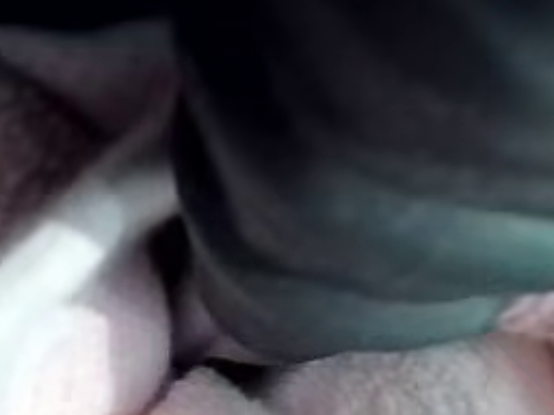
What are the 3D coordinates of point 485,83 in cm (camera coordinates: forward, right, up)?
(5.5, 1.6, 0.9)

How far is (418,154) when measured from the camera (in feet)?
0.198

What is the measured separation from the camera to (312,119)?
62 millimetres

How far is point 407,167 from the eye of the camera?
0.202ft

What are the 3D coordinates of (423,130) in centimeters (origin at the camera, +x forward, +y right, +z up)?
(5.8, 1.2, 0.6)

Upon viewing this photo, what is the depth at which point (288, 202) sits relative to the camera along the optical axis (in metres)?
0.067

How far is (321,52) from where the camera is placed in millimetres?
58

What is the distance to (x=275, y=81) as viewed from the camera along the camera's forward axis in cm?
6.2

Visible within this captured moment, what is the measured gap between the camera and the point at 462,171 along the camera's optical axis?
0.061 meters

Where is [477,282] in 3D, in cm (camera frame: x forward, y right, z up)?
(7.2, 2.1, -0.8)

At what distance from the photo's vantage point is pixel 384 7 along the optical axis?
54 millimetres

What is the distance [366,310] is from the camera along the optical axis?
7.1 centimetres

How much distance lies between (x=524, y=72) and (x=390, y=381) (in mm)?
37
